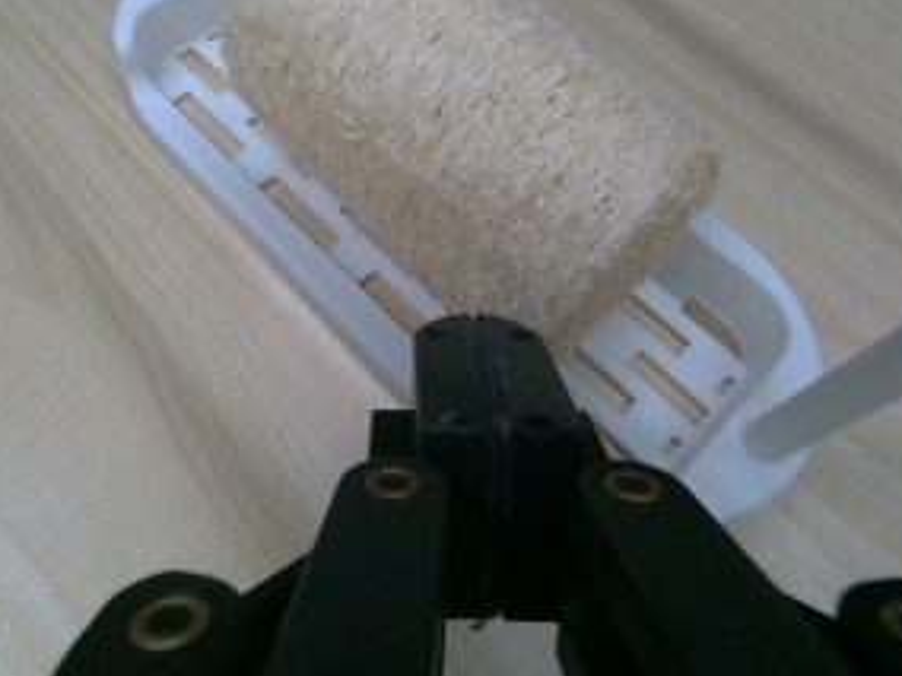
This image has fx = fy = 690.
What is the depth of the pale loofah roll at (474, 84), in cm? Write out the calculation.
Physical size: about 4.8 cm
Edges: (358, 220), (538, 11)
Size in pixels = sqrt((538 - 358)^2 + (220 - 11)^2) = 276 px
Distance = focal length * physical size / size in pixels = 690 * 4.8 / 276 = 12.0 cm
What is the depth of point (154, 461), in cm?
12.3
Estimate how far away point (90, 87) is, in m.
0.16
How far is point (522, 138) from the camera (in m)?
0.11
